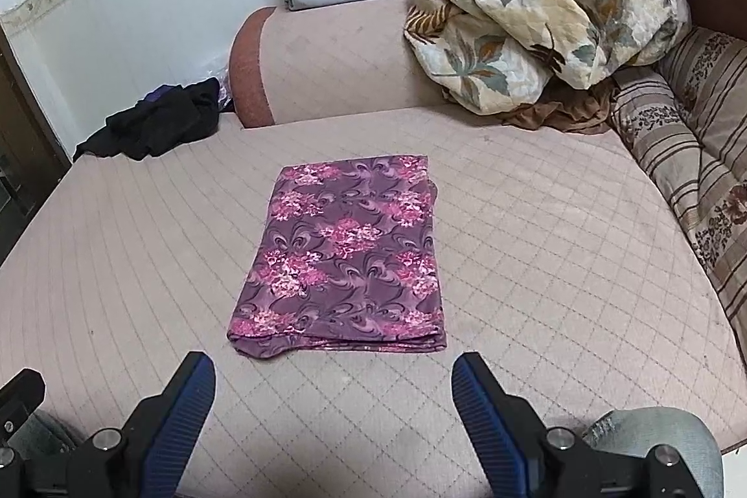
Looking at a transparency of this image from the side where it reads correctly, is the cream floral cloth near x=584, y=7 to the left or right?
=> right
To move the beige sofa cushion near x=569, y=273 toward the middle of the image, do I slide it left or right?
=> left
